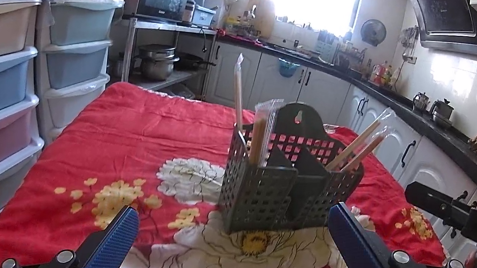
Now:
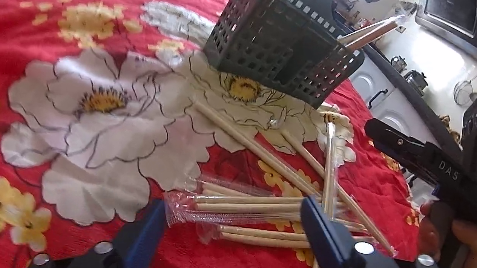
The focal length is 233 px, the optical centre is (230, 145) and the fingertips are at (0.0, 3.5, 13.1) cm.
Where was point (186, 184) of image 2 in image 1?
out of view
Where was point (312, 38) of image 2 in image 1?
[304, 181]
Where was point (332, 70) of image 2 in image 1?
[334, 193]
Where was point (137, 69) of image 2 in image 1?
[162, 256]
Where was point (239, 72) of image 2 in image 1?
[248, 227]
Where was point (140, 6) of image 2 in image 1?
[156, 173]
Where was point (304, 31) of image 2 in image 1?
[295, 179]
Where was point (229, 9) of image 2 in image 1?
[228, 172]
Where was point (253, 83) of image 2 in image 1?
[262, 233]
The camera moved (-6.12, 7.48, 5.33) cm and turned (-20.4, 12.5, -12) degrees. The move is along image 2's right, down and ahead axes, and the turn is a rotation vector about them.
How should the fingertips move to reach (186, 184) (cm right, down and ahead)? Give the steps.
Same point in image 1: out of view, so can't triangulate
Depth ≈ 13.7 cm
Right of the camera = (x - centre x) · depth / focal length = (186 - 230) · 13.7 / 233 = -2.6 cm
Down from the camera = (y - centre y) · depth / focal length = (184 - 145) · 13.7 / 233 = 2.3 cm
From the fingertips = (right, down, depth) - fingertips = (-2.6, 2.3, 13.7) - (0.0, 3.5, 13.1) = (-2.6, -1.2, 0.6) cm
Would the fingertips close on that exact spot? maybe
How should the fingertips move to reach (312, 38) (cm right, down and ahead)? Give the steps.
Same point in image 1: (304, 181)
Lens distortion: too large to triangulate
Depth ≈ 22.5 cm
Right of the camera ≈ 9.1 cm
Down from the camera ≈ -11.8 cm
From the fingertips = (right, down, depth) - fingertips = (9.1, -11.8, 22.5) - (0.0, 3.5, 13.1) = (9.1, -15.3, 9.4) cm
Would the fingertips close on that exact spot? no
